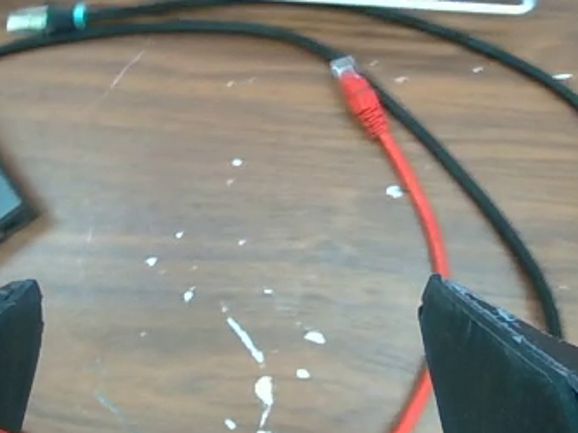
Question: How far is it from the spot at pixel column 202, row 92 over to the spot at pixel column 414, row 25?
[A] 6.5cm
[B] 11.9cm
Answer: B

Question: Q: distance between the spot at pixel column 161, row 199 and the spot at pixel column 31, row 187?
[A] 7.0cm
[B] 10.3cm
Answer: A

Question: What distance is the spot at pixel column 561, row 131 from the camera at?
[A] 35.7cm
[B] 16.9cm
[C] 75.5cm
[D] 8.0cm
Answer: A

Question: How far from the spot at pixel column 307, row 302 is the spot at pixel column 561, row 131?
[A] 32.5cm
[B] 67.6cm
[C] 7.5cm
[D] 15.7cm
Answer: D

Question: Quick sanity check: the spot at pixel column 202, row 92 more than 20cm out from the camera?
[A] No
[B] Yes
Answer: B

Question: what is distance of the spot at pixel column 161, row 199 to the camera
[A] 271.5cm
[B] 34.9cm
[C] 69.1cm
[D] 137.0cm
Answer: B

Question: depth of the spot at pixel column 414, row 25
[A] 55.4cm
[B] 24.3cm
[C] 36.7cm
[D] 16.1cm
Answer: C

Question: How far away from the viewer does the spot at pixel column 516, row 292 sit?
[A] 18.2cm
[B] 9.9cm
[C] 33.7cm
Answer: C

